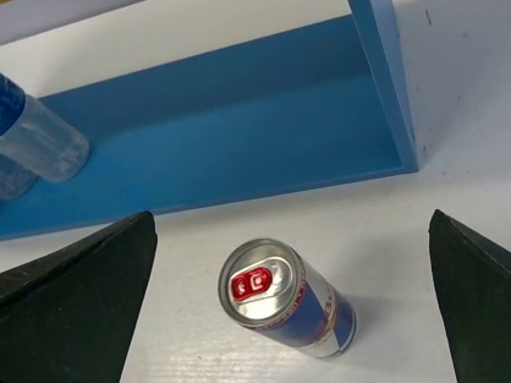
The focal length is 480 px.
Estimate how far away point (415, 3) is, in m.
0.511
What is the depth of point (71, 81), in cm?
64.4
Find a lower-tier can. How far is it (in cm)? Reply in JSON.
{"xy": [274, 294], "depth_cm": 26.6}
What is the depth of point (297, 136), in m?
0.467
